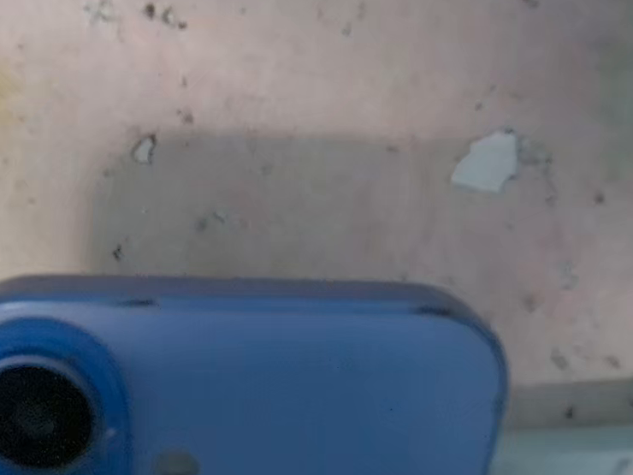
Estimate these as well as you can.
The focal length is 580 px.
[request] Let me know the depth of the spot at [614, 416]. I need it in cm. Just the number.
[reply] 12.5
[request] How far would I have to move to get from the spot at [200, 394] to the spot at [460, 226] in a straight line? I need it in cm. Just the number.
[reply] 6.5
[request] How far off is the spot at [602, 209] from whoever took this picture? I need it in cm. Just the number.
[reply] 11.9
